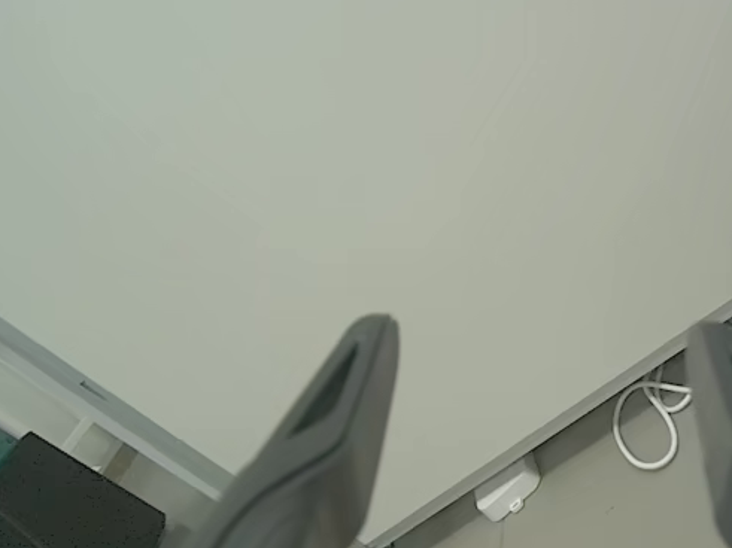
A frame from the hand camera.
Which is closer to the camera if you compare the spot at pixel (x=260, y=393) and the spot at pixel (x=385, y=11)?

the spot at pixel (x=385, y=11)

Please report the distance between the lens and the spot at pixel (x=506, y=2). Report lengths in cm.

65.7 cm

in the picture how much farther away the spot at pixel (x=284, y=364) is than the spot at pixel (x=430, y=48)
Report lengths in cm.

22.8 cm

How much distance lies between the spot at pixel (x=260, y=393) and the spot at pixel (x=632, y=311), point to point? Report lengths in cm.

46.8 cm

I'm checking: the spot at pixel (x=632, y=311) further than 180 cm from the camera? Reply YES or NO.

NO

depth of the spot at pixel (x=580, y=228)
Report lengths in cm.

75.2 cm

